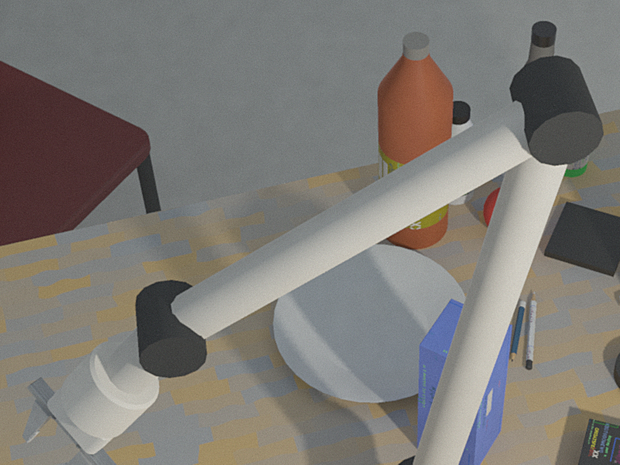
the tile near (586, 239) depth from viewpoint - 5.6 feet
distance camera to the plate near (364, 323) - 5.4 feet
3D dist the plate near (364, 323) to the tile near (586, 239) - 1.0 feet
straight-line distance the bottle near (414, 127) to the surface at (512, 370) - 1.0 feet
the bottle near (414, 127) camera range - 5.1 feet
